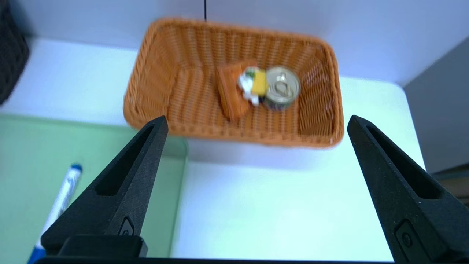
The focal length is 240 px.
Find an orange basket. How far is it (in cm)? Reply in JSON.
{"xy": [154, 95], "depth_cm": 36.2}
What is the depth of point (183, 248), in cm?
32.0
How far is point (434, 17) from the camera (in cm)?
34.9
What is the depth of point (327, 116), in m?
0.347
